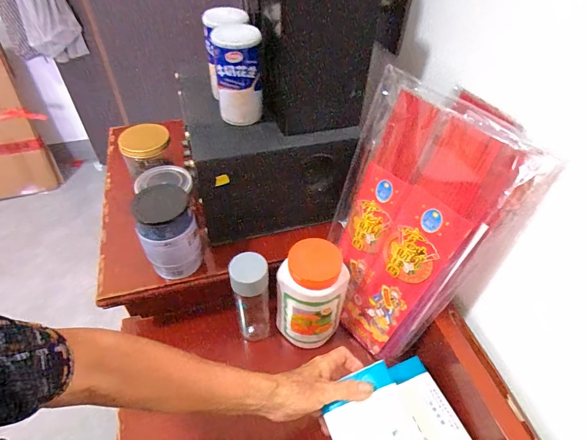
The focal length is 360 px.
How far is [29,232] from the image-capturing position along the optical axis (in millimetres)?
1841

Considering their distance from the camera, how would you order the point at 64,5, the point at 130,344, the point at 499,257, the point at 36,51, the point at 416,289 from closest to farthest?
1. the point at 130,344
2. the point at 499,257
3. the point at 416,289
4. the point at 64,5
5. the point at 36,51

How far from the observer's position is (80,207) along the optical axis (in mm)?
1883

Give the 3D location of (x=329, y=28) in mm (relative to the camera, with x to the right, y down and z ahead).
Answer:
(47, -251, 476)

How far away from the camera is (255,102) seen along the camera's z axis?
0.53 metres

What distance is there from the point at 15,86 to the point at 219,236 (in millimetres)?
1544

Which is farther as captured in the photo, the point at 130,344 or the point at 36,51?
the point at 36,51

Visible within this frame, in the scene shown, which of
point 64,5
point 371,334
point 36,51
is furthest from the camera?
point 36,51

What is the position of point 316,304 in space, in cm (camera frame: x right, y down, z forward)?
(3.2, 11.9, 50.9)

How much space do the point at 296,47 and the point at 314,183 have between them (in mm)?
201

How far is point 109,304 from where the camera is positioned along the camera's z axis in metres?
0.55

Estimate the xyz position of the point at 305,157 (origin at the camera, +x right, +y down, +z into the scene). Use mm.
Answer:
(18, -95, 546)

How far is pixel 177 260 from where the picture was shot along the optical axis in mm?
523

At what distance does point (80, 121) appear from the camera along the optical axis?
190.4cm

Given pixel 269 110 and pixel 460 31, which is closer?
pixel 269 110

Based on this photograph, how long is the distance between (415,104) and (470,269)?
0.712ft

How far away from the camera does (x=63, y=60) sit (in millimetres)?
1565

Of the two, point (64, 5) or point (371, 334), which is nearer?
point (371, 334)

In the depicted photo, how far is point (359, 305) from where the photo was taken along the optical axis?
0.59 meters

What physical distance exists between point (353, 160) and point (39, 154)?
5.801 ft

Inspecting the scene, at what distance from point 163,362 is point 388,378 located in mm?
248

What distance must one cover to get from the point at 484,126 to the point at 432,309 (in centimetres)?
25.6

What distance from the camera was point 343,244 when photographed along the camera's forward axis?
586 millimetres
